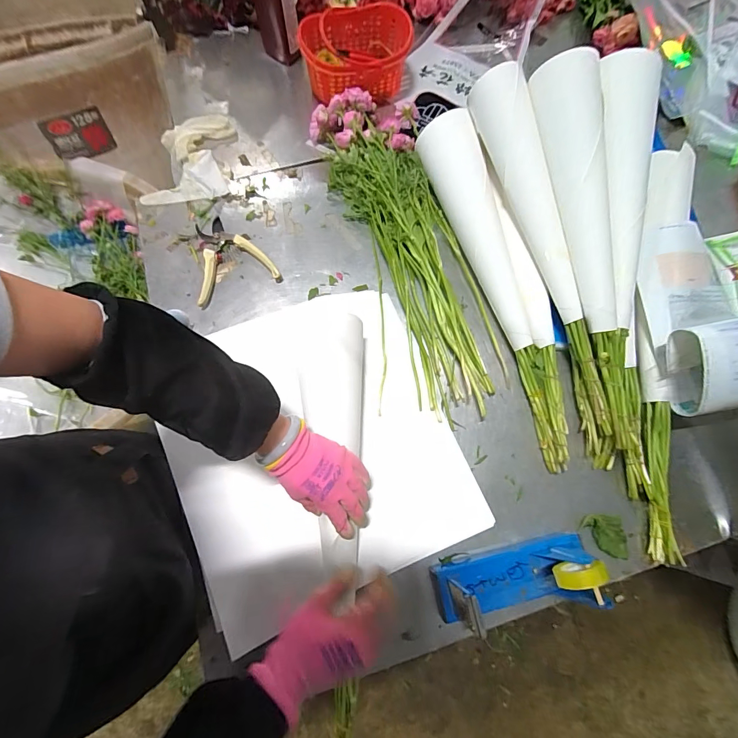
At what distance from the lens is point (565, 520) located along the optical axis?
544mm

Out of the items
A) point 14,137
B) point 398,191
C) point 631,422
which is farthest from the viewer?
point 14,137

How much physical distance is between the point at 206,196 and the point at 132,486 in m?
0.502

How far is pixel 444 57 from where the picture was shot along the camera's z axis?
2.523 feet

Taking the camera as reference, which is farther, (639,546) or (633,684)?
(633,684)

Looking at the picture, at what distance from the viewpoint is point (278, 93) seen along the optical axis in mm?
782

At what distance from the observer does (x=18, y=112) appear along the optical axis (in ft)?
3.000

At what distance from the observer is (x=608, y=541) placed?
20.91 inches

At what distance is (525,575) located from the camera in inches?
19.24

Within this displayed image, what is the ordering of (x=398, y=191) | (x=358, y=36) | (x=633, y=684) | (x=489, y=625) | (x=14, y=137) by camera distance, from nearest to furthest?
1. (x=489, y=625)
2. (x=398, y=191)
3. (x=358, y=36)
4. (x=14, y=137)
5. (x=633, y=684)

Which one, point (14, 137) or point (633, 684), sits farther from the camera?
point (633, 684)

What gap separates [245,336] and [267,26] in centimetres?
66.8

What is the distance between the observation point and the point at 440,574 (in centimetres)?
48.5

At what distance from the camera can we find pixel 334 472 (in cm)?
44.1

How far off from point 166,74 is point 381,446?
0.880m

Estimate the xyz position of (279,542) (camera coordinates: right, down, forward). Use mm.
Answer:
(-120, 232, 509)

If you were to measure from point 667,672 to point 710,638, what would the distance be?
7.27 inches

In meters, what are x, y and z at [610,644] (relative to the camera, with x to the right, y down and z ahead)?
(0.747, 0.854, 1.180)

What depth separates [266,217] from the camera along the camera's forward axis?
0.667m

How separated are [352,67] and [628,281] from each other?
1.882 ft

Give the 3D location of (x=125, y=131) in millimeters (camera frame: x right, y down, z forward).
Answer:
(-677, -661, 1060)

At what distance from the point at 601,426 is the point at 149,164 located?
1.332m
